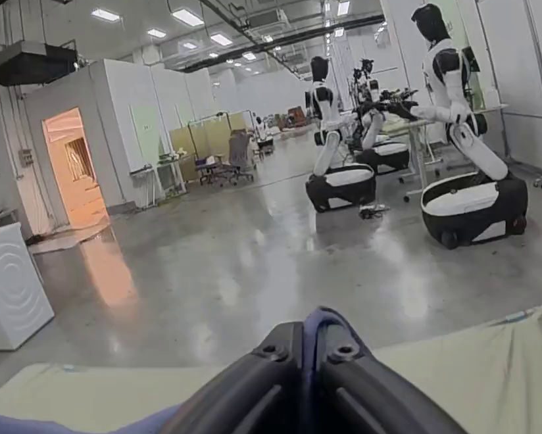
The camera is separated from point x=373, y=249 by 270 cm.
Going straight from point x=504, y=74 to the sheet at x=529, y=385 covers 320 cm.
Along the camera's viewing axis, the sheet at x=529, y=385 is 59 cm out.
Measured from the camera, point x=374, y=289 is 215 cm away.
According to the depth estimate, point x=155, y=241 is 470 cm from the camera.
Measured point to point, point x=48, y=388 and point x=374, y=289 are 176 cm apart.
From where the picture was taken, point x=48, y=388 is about 104 cm away.
